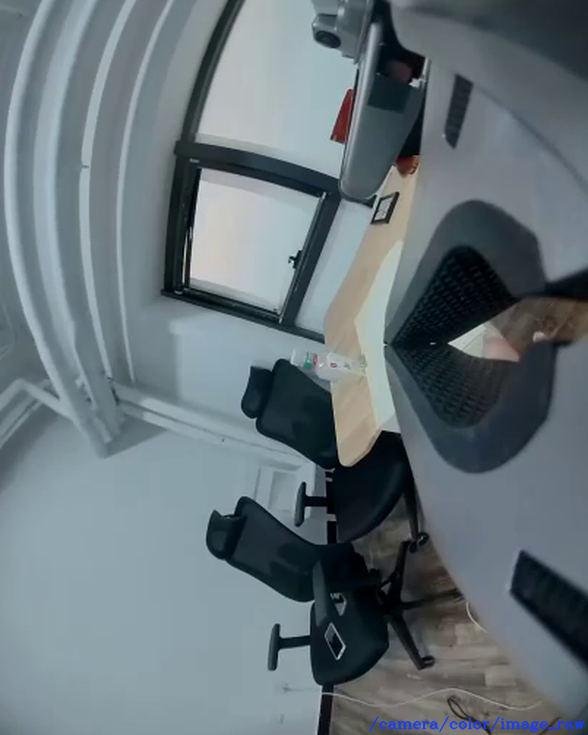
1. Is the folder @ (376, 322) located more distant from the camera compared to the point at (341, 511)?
No
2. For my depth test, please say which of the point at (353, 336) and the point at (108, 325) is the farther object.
The point at (108, 325)
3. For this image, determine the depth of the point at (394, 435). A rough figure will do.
Approximately 83 centimetres
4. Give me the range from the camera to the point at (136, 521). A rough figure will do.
Approximately 120 centimetres
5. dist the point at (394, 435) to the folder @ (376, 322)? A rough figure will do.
Approximately 55 centimetres
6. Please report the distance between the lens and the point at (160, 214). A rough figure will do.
Approximately 97 centimetres
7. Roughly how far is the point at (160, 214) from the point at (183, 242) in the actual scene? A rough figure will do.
Approximately 22 centimetres
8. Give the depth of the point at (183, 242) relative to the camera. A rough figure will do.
Approximately 114 centimetres
